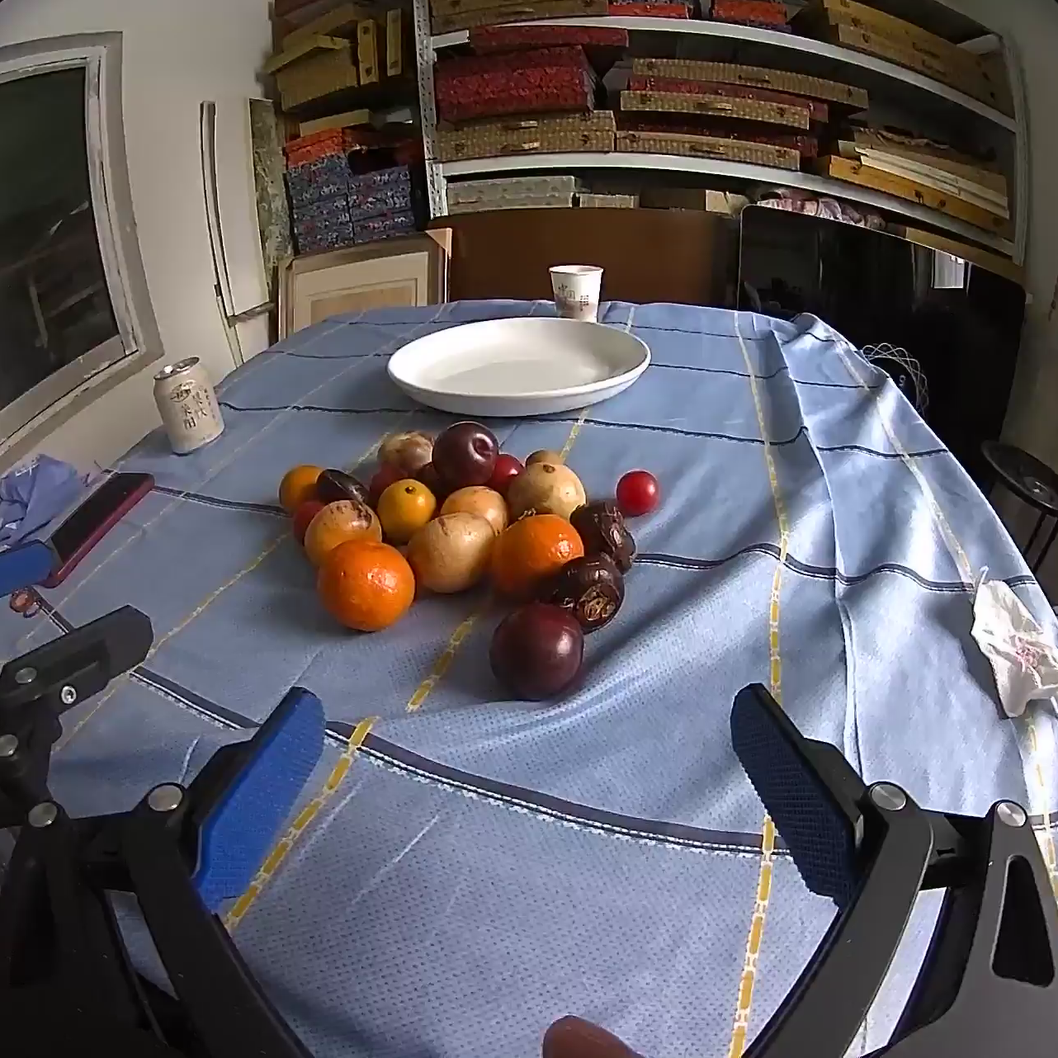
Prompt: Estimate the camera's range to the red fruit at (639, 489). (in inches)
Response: 12.0 in

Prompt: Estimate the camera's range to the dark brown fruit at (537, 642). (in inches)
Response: 7.7 in

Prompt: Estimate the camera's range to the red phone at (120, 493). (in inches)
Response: 14.7 in

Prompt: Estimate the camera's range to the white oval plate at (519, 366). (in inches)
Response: 20.6 in

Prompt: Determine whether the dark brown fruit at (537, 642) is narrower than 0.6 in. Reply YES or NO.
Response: NO

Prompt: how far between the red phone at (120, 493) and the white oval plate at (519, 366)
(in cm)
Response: 43.6 cm

